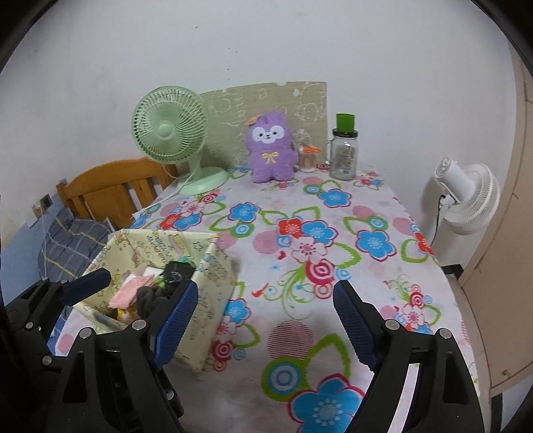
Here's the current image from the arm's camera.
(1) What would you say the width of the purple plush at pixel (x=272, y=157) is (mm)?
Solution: about 121 mm
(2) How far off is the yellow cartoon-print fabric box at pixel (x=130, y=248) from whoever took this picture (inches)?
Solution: about 11.8 in
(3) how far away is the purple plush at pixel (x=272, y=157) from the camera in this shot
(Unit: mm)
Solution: about 539 mm
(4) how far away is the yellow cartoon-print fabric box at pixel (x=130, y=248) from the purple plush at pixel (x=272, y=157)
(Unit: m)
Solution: about 0.419 m
